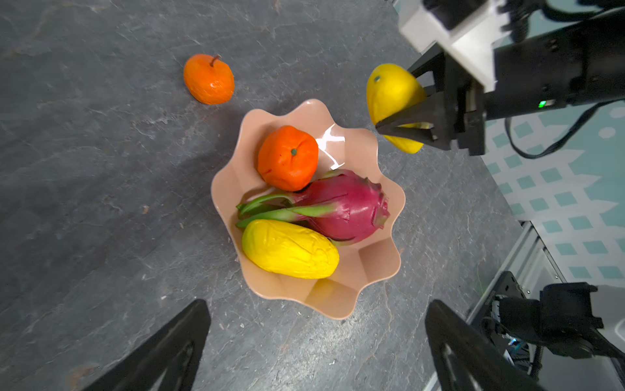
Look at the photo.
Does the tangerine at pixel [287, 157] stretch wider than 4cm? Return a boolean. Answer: True
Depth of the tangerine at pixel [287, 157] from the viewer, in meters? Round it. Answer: Approx. 0.24m.
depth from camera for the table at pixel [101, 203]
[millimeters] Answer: Approx. 226mm.
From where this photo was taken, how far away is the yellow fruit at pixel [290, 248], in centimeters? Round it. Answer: Approx. 22cm.
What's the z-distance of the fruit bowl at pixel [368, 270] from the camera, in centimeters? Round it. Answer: Approx. 28cm.
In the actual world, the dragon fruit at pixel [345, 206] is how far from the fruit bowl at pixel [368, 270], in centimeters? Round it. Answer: Approx. 10cm.
